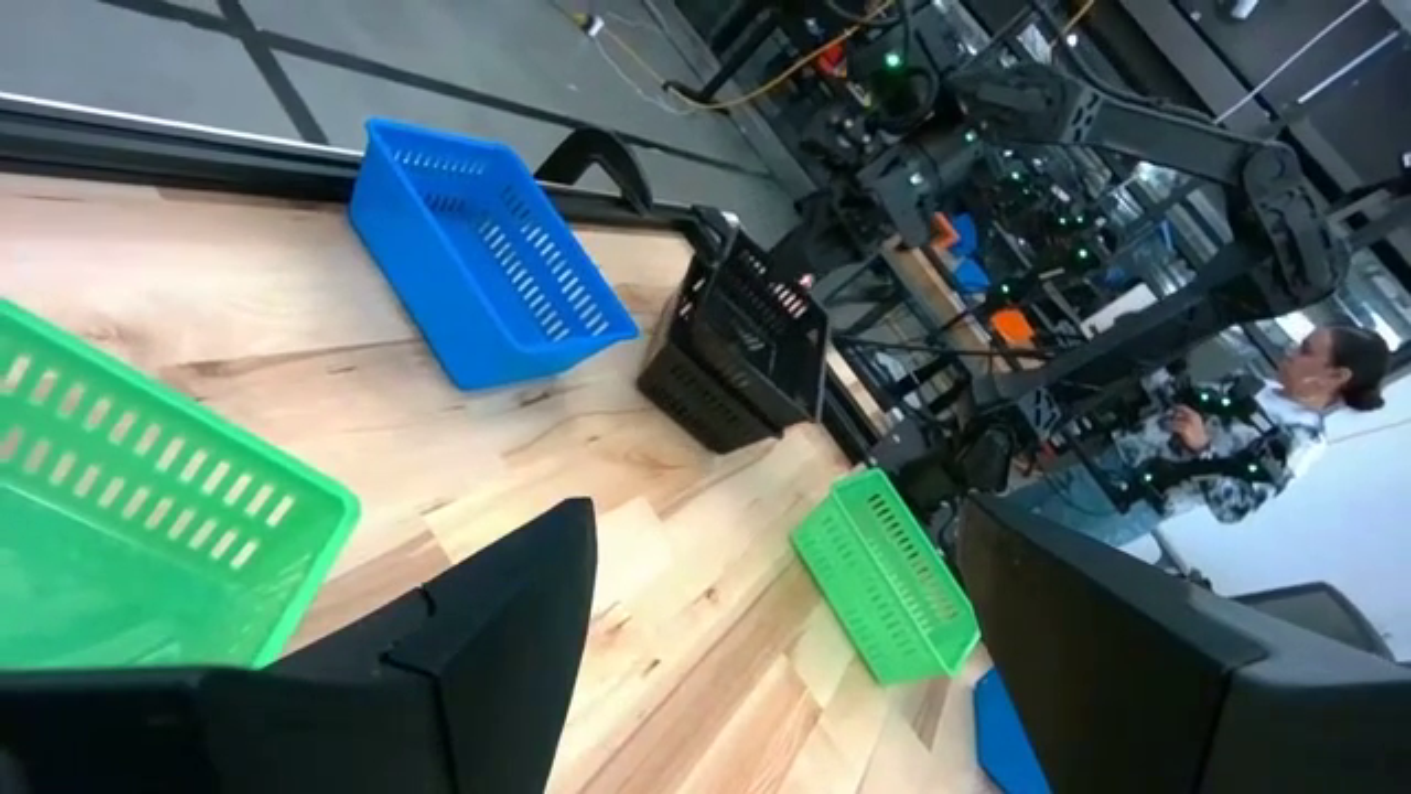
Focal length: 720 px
What's the green basket at x=894, y=594's width?
[A] 14 centimetres [B] 24 centimetres
A
What is the distance between the camera and the blue basket at x=419, y=217?
[A] 36 centimetres [B] 20 centimetres
A
Checking: how far is the green basket at x=894, y=594 from my camera right now?
[A] 109 centimetres [B] 50 centimetres [C] 23 centimetres
B
